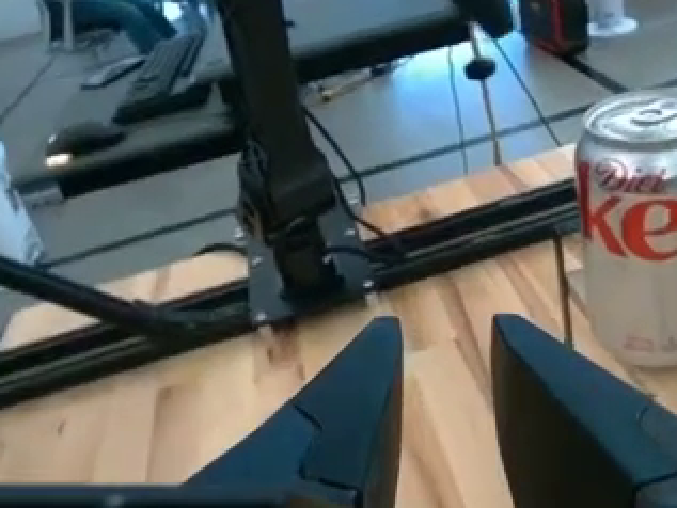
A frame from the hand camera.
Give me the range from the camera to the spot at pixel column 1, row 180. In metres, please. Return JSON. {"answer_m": 2.787}
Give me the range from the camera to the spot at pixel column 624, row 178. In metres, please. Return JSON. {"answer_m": 0.276}
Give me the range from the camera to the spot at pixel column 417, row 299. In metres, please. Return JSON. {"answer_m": 0.674}
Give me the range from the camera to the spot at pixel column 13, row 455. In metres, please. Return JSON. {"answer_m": 0.641}
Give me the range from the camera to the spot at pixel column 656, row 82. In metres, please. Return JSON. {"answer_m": 2.936}
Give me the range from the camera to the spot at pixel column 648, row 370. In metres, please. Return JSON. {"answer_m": 0.333}
